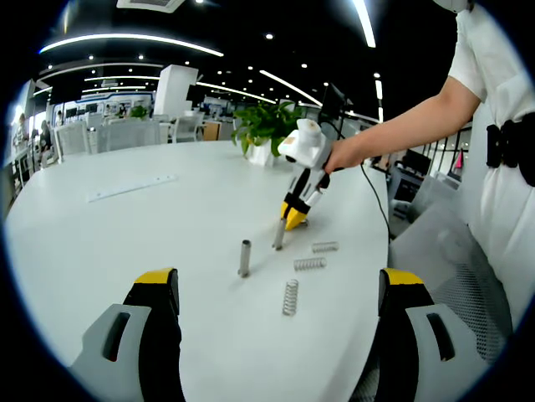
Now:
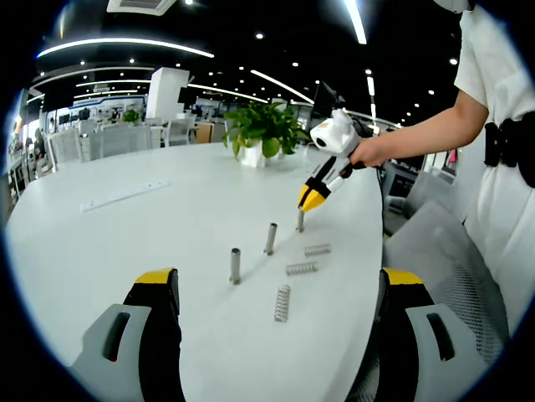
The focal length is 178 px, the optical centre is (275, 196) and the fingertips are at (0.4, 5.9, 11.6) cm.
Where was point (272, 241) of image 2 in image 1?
[281, 236]
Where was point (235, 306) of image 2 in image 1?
[243, 299]
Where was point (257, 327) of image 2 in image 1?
[264, 320]
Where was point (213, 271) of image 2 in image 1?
[220, 265]
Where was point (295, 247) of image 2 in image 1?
[303, 243]
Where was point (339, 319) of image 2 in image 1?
[345, 315]
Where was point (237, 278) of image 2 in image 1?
[246, 271]
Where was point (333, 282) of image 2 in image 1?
[340, 279]
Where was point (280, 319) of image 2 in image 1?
[288, 313]
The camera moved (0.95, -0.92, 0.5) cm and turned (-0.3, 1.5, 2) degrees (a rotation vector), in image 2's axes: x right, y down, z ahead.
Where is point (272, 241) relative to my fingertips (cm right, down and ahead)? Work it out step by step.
Same point in image 1: (281, 236)
Lens distortion: small
Without the rotation = (281, 236) rotated by (0.3, -1.5, -2) degrees = (278, 235)
Disparity in x = 278 − 272 = 6 px, too small to triangulate
Estimated depth ≈ 27.9 cm
Right of the camera = (x − centre x) × depth ÷ focal length = (272 − 275) × 27.9 ÷ 178 = -0.5 cm
Down from the camera = (y − centre y) × depth ÷ focal length = (241 − 196) × 27.9 ÷ 178 = 7.1 cm
Offset = (right, down, depth) − fingertips = (-0.5, 7.1, 27.9) − (0.4, 5.9, 11.6) = (-0.9, 1.2, 16.3) cm
Would the fingertips close on that exact spot? no
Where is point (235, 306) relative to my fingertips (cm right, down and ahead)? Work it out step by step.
Same point in image 1: (243, 299)
Lens distortion: too large to triangulate
Estimated depth ≈ 18.9 cm
Right of the camera ≈ -5.0 cm
Down from the camera ≈ 13.9 cm
Offset = (right, down, depth) − fingertips = (-5.0, 13.9, 18.9) − (0.4, 5.9, 11.6) = (-5.4, 8.0, 7.3) cm
Would the fingertips close on that exact spot? no
